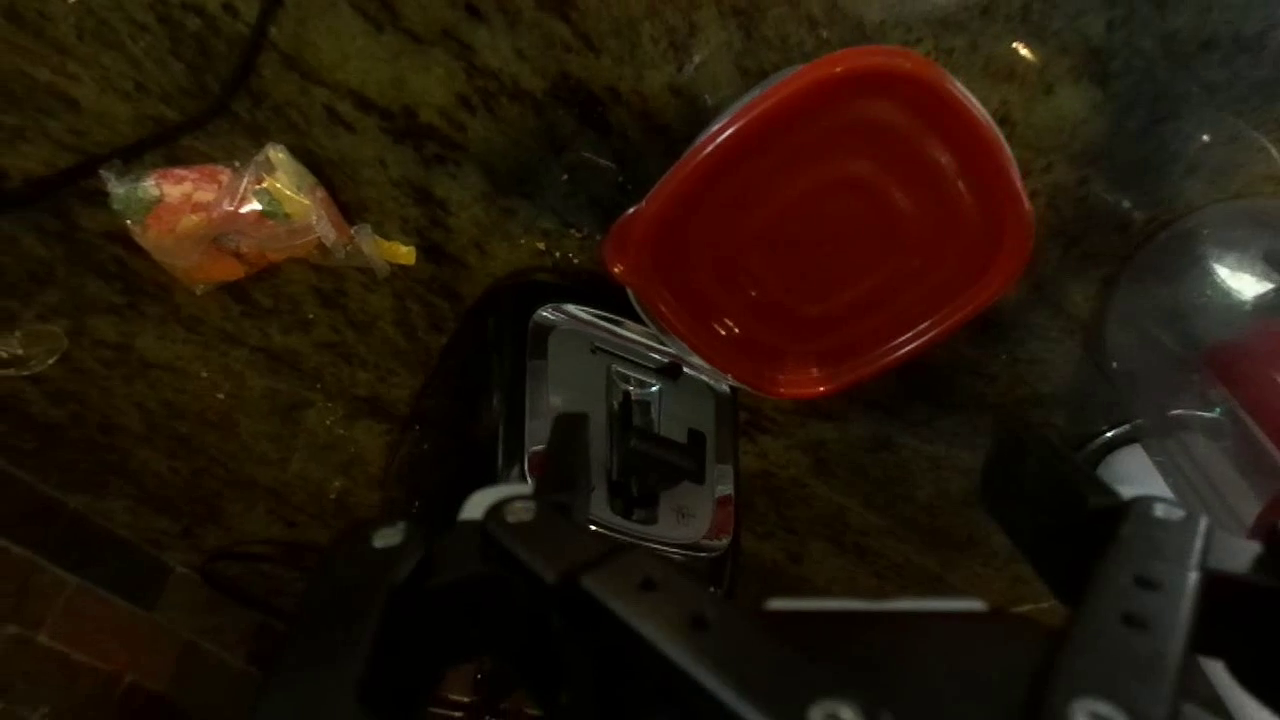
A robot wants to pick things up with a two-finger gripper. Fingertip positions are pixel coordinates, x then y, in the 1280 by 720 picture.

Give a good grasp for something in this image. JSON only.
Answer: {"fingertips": [[213, 157], [294, 261]]}

